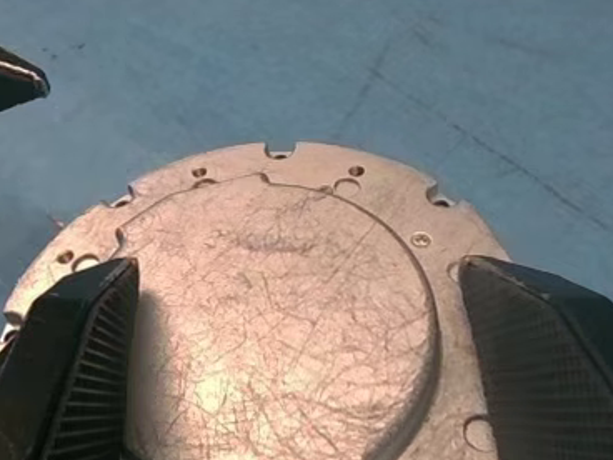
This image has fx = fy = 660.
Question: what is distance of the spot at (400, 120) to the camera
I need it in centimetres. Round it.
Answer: Close to 20 centimetres.

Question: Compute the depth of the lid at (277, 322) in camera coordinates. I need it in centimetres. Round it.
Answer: Roughly 10 centimetres.

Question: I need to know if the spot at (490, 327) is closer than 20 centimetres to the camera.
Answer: yep

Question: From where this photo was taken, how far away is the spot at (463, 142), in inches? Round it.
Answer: 8 inches from the camera.

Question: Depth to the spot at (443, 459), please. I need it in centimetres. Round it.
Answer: That's 9 centimetres.

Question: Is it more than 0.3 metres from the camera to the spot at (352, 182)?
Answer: nope

